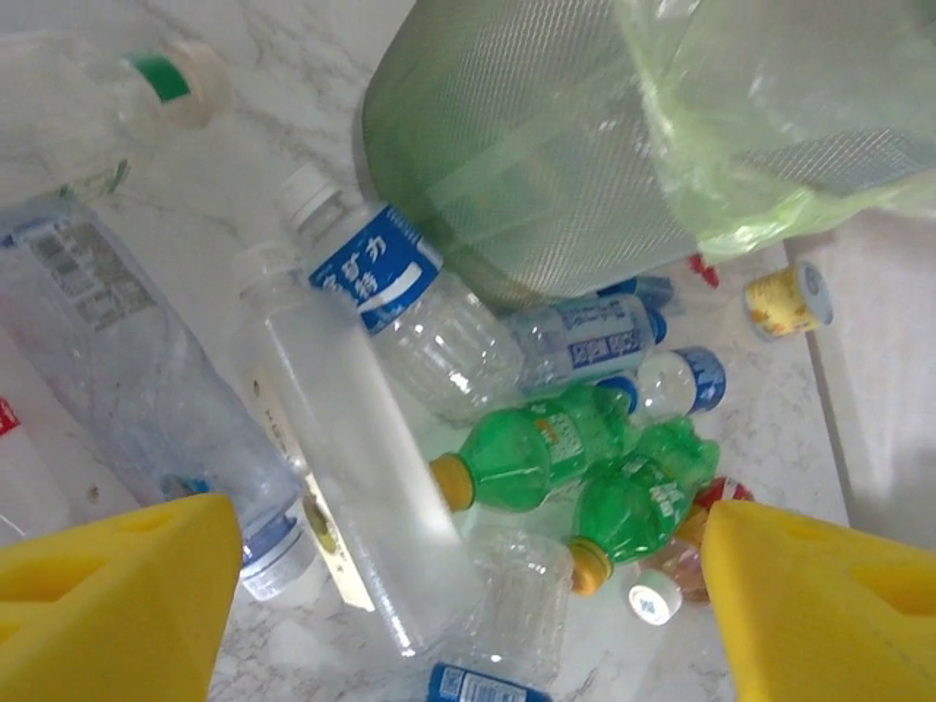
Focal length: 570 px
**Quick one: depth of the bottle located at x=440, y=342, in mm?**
The bottle located at x=440, y=342 is at a depth of 311 mm.

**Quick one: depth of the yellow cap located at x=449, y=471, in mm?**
The yellow cap located at x=449, y=471 is at a depth of 303 mm.

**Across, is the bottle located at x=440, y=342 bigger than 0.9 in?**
Yes.

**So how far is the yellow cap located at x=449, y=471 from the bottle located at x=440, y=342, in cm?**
As the crow flies, the yellow cap located at x=449, y=471 to the bottle located at x=440, y=342 is 6.9 cm.

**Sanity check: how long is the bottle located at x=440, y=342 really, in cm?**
The longest measurement of the bottle located at x=440, y=342 is around 16.8 cm.

